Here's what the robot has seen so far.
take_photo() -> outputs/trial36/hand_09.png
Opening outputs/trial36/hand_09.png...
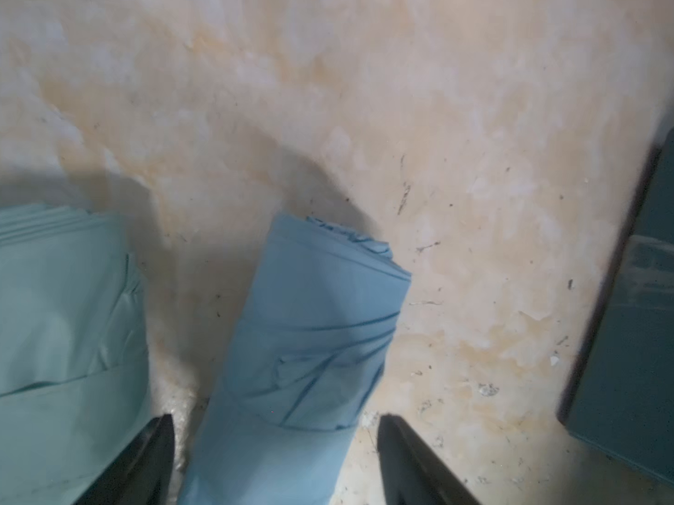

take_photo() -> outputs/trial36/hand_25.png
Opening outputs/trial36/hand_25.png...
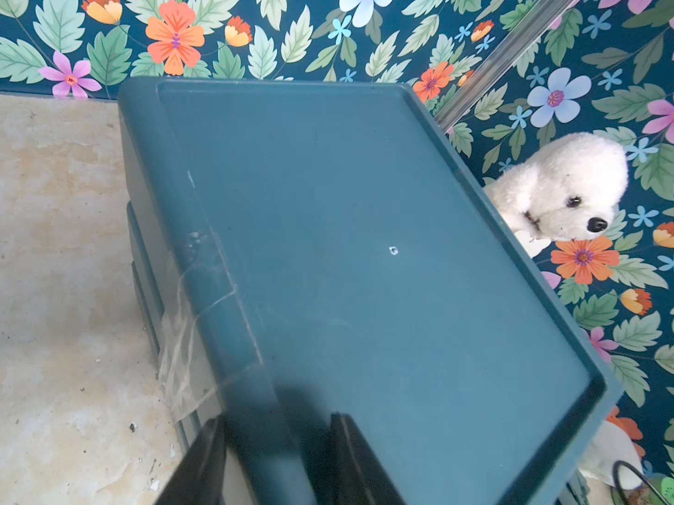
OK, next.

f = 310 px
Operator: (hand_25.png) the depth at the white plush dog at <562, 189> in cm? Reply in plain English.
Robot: That's 44.2 cm.
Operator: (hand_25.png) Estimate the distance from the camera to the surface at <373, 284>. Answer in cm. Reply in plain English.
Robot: 13.4 cm or so.
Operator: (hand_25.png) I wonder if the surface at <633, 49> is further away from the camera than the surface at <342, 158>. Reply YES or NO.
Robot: YES
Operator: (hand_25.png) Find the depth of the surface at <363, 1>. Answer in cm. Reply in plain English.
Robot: Approximately 45.7 cm.
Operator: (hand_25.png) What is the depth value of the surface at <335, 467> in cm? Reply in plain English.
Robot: It's about 8.5 cm away.
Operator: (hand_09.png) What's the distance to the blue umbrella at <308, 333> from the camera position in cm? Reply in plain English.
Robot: Estimated at 10.2 cm.
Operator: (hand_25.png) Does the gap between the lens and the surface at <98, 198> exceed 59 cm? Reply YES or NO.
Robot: NO
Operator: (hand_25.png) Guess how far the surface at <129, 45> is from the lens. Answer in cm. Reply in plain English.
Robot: I'd estimate 34.4 cm.
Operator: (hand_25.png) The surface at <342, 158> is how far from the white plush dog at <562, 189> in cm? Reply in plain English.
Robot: I'd say 39.3 cm.
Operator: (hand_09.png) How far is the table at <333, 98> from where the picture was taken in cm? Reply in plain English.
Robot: It's roughly 16.2 cm from the lens.
